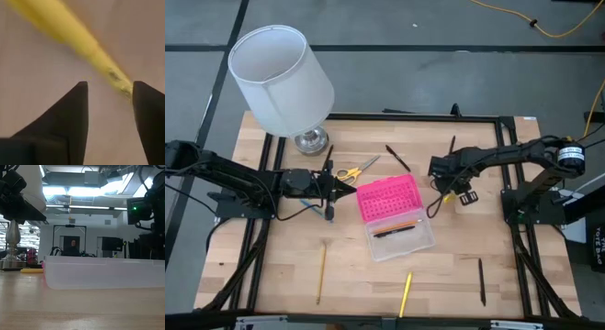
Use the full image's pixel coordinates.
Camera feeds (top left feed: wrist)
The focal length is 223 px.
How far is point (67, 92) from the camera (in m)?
0.089
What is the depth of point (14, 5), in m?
0.093
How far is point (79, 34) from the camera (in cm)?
9.9
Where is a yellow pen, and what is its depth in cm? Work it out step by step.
Pixel: (48, 9)
Edges: (44, 32), (69, 9)
Size in pixels = sqrt((69 - 44)^2 + (32 - 9)^2) = 34 px
True size ≈ 1.5 cm
Depth = focal length * true size / size in pixels = 223 * 1.5 / 34 = 9.8 cm
